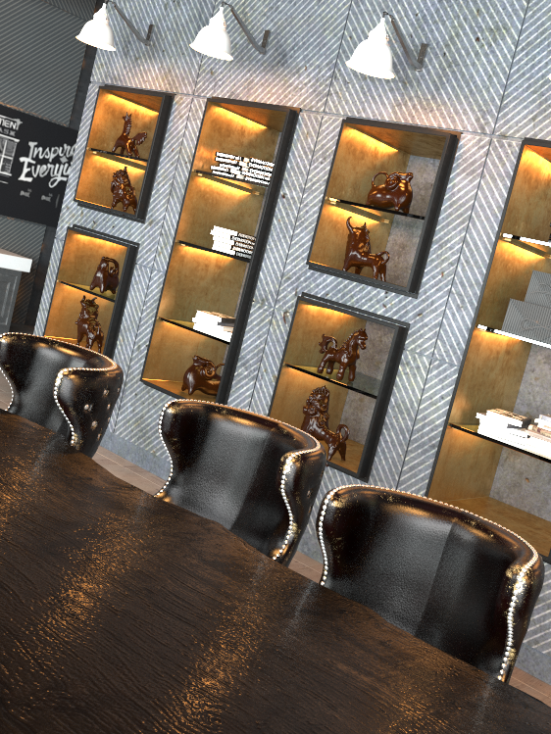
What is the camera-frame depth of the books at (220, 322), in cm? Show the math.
Opposite edges: (196, 316), (234, 324)
True size parallel to the image plane ≈ 24.0 cm
Size in pixels = √((234 - 196)² + (324 - 316)²) = 39 px
Focal length ≈ 870 px
Distance = focal length · true size / size in pixels = 870 · 24.0 / 39 = 535.4 cm
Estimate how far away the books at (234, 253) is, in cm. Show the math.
Opposite edges: (211, 251), (252, 253)
True size parallel to the image plane ≈ 24.9 cm
Size in pixels = √((252 - 211)² + (253 - 251)²) = 41 px
Distance = focal length · true size / size in pixels = 870 · 24.9 / 41 = 528.4 cm
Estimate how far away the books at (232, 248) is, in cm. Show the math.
Opposite edges: (211, 248), (252, 250)
True size parallel to the image plane ≈ 25.0 cm
Size in pixels = √((252 - 211)² + (250 - 248)²) = 41 px
Distance = focal length · true size / size in pixels = 870 · 25.0 / 41 = 530.5 cm
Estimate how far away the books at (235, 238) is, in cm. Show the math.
Opposite edges: (210, 231), (254, 242)
True size parallel to the image plane ≈ 27.4 cm
Size in pixels = √((254 - 210)² + (242 - 231)²) = 45 px
Distance = focal length · true size / size in pixels = 870 · 27.4 / 45 = 529.7 cm
